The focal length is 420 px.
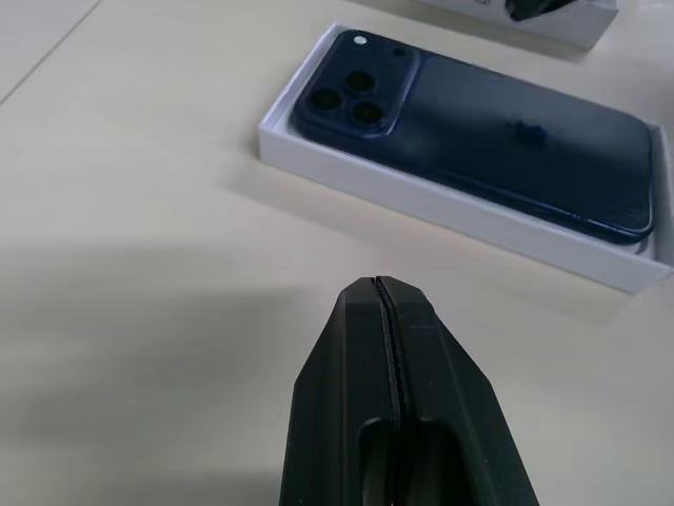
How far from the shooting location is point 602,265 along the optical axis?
6.01 inches

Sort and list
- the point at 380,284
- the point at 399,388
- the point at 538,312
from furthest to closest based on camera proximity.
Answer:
1. the point at 538,312
2. the point at 380,284
3. the point at 399,388

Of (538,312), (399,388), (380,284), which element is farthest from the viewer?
(538,312)

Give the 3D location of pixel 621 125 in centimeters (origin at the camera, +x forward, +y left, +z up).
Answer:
(17.9, -12.5, 5.6)

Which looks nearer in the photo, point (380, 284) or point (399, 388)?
point (399, 388)

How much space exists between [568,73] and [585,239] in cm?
12.4

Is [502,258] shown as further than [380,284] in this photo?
Yes

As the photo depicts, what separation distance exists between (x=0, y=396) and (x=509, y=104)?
0.207m

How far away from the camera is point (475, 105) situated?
174 mm

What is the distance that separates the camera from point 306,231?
153 mm

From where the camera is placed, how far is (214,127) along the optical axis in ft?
0.559

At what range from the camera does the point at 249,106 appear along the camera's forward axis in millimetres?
178

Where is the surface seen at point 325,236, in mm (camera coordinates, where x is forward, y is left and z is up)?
(153, 4, 7)

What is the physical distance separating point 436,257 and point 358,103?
69mm

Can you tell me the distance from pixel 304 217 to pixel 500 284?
7.6 centimetres

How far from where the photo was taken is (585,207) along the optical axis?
0.501 ft

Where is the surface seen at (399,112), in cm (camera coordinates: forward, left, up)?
(16.8, -2.5, 5.8)

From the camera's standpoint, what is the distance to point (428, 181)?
0.513 ft

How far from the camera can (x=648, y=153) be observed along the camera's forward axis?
172 millimetres

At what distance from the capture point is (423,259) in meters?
0.153

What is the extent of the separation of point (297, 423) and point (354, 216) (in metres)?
0.107

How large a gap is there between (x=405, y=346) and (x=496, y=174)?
112mm
